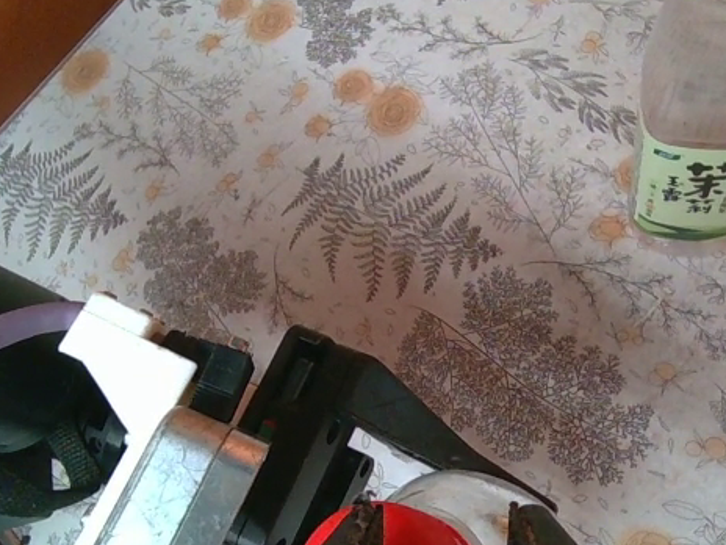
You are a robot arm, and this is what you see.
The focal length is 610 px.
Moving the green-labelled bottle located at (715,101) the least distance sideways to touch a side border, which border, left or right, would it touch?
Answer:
right
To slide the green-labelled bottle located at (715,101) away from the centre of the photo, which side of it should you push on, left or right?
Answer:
left
